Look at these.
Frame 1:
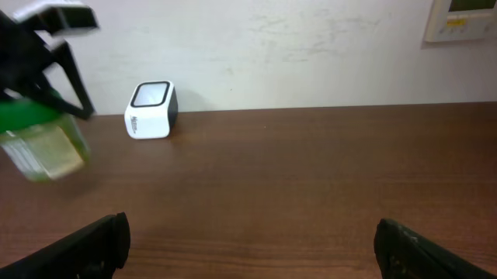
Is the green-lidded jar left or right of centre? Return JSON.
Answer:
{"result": "left"}
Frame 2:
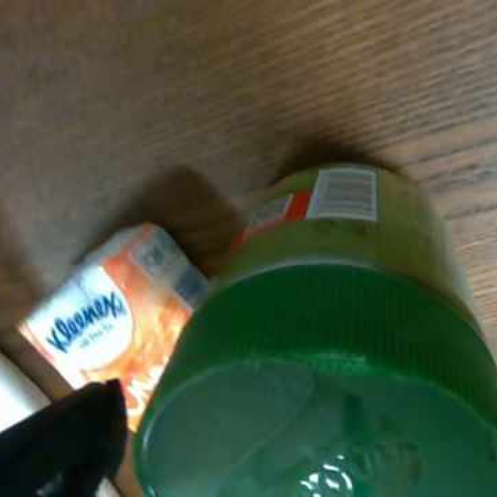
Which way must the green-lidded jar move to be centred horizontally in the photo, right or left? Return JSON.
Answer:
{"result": "left"}
